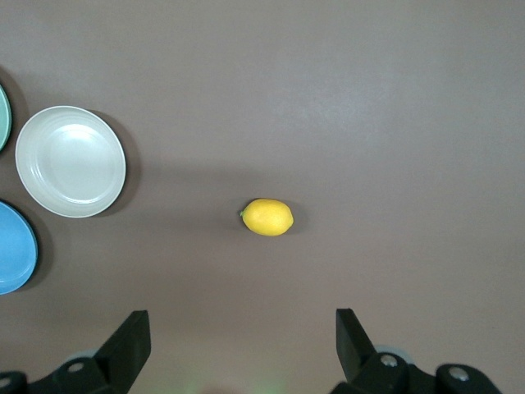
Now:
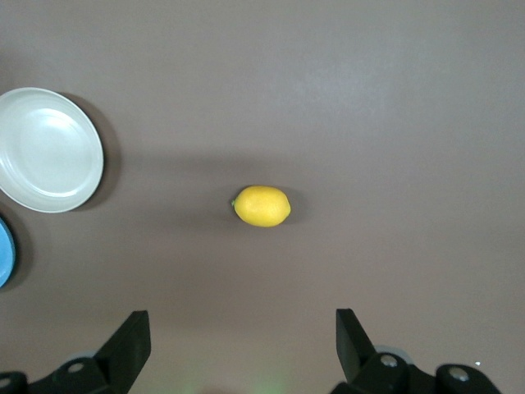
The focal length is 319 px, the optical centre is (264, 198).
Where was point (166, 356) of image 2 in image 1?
[172, 356]
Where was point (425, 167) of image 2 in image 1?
[413, 186]
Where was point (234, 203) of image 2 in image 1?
[242, 213]
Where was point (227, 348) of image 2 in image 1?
[230, 349]
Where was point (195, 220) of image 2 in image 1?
[206, 228]
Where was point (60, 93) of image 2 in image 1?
[90, 110]
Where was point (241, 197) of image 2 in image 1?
[249, 208]
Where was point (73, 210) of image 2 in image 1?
[94, 216]
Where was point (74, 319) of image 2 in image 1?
[86, 319]
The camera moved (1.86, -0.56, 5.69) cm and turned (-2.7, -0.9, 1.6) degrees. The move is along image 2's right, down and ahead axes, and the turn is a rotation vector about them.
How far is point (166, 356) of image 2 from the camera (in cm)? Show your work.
In image 1: (172, 356)
Lens distortion: small
With the camera's turn undone = (172, 356) rotated by (2.7, 0.9, -1.6) degrees = (183, 339)
Disparity in x = 183 - 166 = 17 px
Pixels from centre = 183 - 264 = -81 px
Depth = (focal length * move right - pixels from centre * move ahead) / disparity = (319 * 1.86 - (-81) * 5.69) / 17 = (593.34 - (-460.89)) / 17 = 1054.23 / 17 = 62.0 cm
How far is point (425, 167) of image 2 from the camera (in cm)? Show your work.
In image 1: (413, 186)
Lens distortion: small
With the camera's turn undone = (413, 186) rotated by (2.7, 0.9, -1.6) degrees = (419, 166)
Disparity in x = 419 - 425 = -6 px, too small to triangulate
Estimated depth: about 50.2 cm
